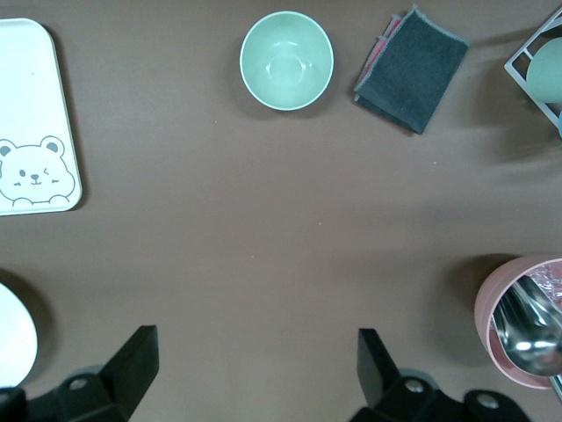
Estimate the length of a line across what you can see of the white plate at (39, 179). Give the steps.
Physical size ≈ 26.5 cm
Edges: (40, 25), (40, 212)
Size in pixels = 212 − 25 = 187 px
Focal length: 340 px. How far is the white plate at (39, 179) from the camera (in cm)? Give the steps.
Depth = focal length × physical size / size in pixels = 340 × 26.5 / 187 = 48.2 cm
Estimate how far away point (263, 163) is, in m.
0.512
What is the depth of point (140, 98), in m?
0.492
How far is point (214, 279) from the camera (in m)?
0.547
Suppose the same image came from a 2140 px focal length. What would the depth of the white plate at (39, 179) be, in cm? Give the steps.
Depth = focal length × physical size / size in pixels = 2140 × 26.5 / 187 = 303.3 cm
